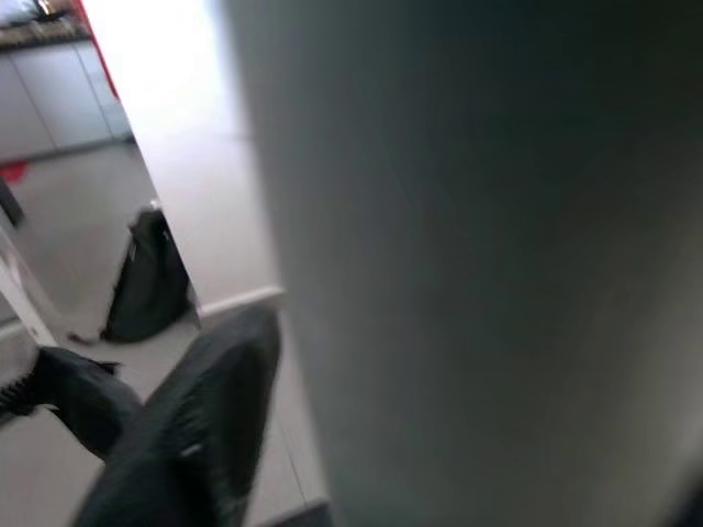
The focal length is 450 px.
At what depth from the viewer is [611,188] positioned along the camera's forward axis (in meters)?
0.071

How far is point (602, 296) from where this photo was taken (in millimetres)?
82

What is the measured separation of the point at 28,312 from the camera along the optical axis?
0.944m

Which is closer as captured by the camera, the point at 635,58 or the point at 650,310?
the point at 635,58

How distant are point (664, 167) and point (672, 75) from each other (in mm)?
13

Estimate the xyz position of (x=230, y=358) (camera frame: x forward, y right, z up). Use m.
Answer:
(0.078, -0.022, -0.017)

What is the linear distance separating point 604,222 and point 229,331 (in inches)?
2.72

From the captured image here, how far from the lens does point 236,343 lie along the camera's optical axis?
0.267ft

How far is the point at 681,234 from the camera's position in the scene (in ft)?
0.233

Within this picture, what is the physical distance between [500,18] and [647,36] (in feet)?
0.062

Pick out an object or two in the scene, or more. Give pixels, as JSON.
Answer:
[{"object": "dark backpack", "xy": [144, 281]}]

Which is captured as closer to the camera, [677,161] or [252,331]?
[677,161]

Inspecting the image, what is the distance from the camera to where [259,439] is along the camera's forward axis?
8.1 cm

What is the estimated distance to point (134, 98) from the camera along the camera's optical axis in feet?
3.138

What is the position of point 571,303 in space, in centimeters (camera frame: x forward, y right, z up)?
(8.4, 4.1, -0.8)

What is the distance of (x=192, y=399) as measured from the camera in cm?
6.8

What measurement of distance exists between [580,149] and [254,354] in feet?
0.230
